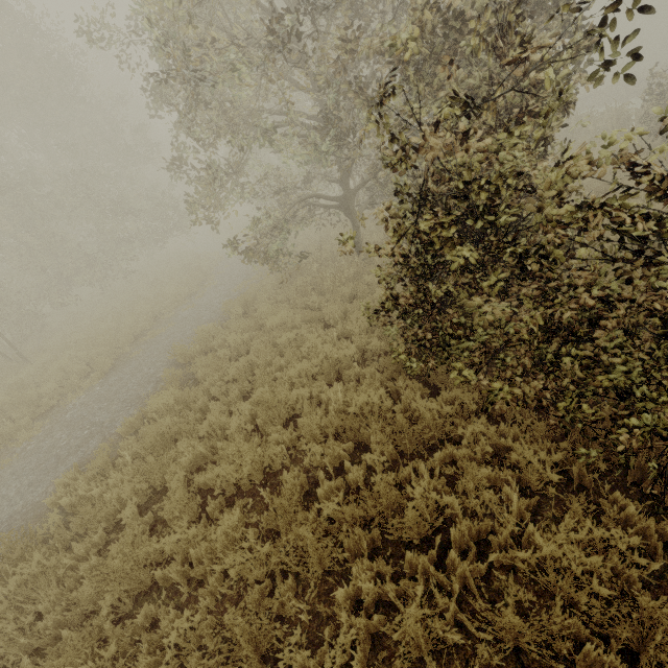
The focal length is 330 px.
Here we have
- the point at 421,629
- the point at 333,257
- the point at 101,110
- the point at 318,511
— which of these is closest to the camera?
the point at 421,629

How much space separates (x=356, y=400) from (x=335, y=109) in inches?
257

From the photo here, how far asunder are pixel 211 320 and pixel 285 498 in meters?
8.89

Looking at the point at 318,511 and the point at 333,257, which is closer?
the point at 318,511

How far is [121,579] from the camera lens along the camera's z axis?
13.2 feet

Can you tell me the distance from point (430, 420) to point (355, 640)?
2539 millimetres

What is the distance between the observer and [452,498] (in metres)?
3.68

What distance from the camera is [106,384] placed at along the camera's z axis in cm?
980

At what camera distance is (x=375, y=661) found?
305cm

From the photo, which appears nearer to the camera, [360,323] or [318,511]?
[318,511]

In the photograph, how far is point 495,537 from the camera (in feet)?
11.1

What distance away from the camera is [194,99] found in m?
7.12

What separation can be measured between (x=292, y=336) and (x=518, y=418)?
508 cm

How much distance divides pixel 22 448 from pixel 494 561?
10284 mm

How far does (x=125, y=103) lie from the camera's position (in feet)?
65.9

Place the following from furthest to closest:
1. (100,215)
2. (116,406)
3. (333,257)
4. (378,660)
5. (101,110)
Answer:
1. (101,110)
2. (100,215)
3. (333,257)
4. (116,406)
5. (378,660)

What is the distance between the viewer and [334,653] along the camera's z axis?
288cm

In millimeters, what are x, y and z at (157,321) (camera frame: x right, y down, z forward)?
(-7188, -488, 13570)

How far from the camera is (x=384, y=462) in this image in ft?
15.0

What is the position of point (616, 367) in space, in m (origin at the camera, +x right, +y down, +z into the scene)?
(2.36, 0.28, 2.80)

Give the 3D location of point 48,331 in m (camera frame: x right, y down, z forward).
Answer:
(-12.99, -0.12, 15.20)

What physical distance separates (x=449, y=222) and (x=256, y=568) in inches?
160

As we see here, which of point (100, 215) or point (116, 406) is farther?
point (100, 215)
